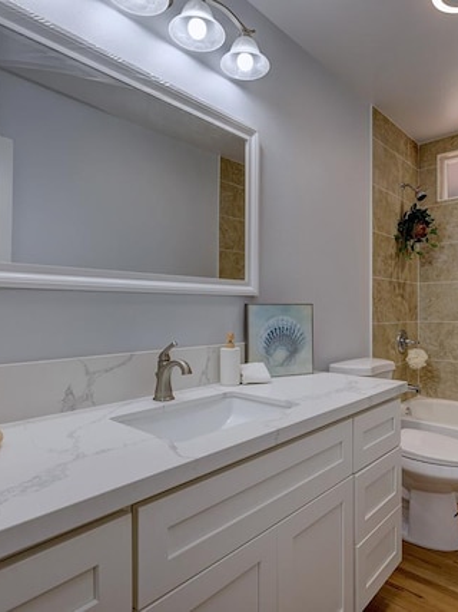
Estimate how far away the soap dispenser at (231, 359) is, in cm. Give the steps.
Opposite edges: (230, 332), (230, 385)
Actual size ≈ 20.6 cm
Size in pixels = 385 - 332 = 53 px
Focal length ≈ 390 px
Depth = focal length · actual size / size in pixels = 390 · 20.6 / 53 = 151.6 cm
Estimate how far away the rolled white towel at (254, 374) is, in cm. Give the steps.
Opposite edges: (240, 376), (271, 376)
Actual size ≈ 12.0 cm
Size in pixels = 271 - 240 = 31 px
Depth = focal length · actual size / size in pixels = 390 · 12.0 / 31 = 151.0 cm
